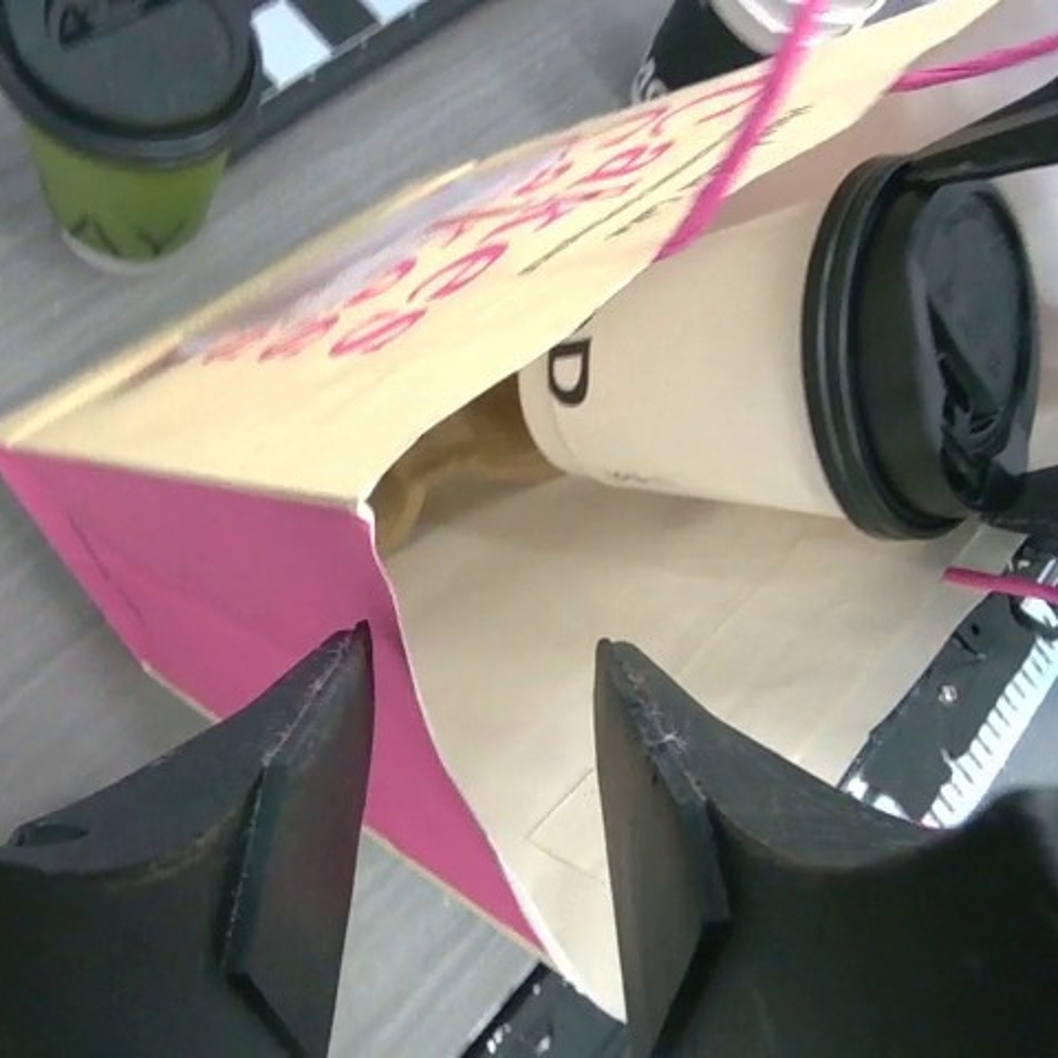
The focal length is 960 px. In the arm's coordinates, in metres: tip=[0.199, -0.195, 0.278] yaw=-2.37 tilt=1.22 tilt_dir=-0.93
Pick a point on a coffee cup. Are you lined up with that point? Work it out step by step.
Coffee cup: at (128, 76)
Spot straight below the gripper: (263, 771)
Error right in the image ≈ -0.076 m
Error up in the image ≈ 0.214 m
Image right, in the arm's axes = (cos(yaw), sin(yaw)) = (cos(-2.37), sin(-2.37)) = (-0.717, -0.697)
Image up, in the arm's axes = (-sin(yaw), cos(yaw)) = (0.697, -0.717)
Move = error right × image right + error up × image up = -0.076 × (-0.717, -0.697) + 0.214 × (0.697, -0.717) = (0.204, -0.100) m
New position = tip + move = (0.199, -0.195) + (0.204, -0.100) = (0.403, -0.295) m
Distance to move = √(0.204² + (-0.100)²) = 0.227 m
Lined up (within 0.02 m)? 0.227 ≥ 0.02, so no
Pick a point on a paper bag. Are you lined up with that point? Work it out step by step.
Paper bag: at (265, 474)
Spot straight below the gripper: (263, 771)
Error right in the image ≈ -0.034 m
Error up in the image ≈ 0.027 m
Image right, in the arm's axes = (cos(yaw), sin(yaw)) = (cos(-2.37), sin(-2.37)) = (-0.717, -0.697)
Image up, in the arm's axes = (-sin(yaw), cos(yaw)) = (0.697, -0.717)
Move = error right × image right + error up × image up = -0.034 × (-0.717, -0.697) + 0.027 × (0.697, -0.717) = (0.043, 0.004) m
New position = tip + move = (0.199, -0.195) + (0.043, 0.004) = (0.242, -0.191) m
Distance to move = √(0.043² + 0.004²) = 0.043 m
Lined up (within 0.02 m)? 0.043 ≥ 0.02, so no
